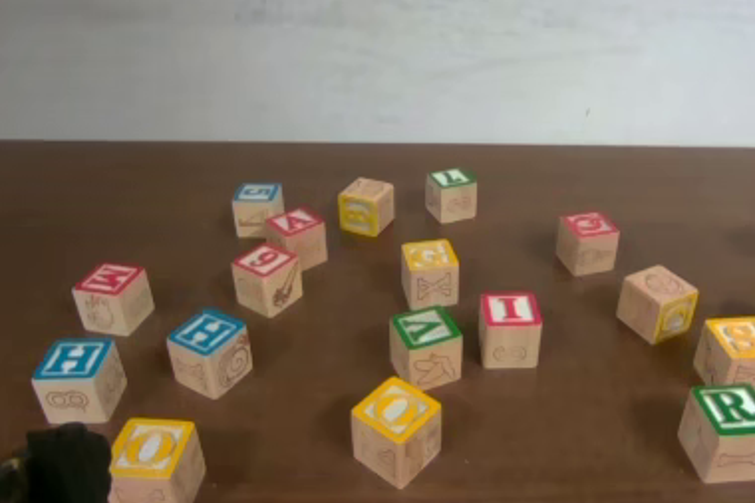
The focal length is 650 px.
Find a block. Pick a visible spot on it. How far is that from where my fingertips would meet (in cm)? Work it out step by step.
Where the fingertips would meet: at (420, 456), depth ≈ 9.5 cm
Block: at (396, 416), depth ≈ 28.8 cm
Forward = object depth - fingertip depth = 28.8 - 9.5 = 19.3 cm
Right of the fingertips ≈ -1.3 cm
Down from the fingertips ≈ 5.0 cm
Straight-line distance = √(forward² + right² + down²) = √(19.3² + (-1.3)² + 5.0²) = 20.0 cm
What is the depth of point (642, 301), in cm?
37.3
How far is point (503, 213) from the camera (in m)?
0.51
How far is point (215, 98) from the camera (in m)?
0.61
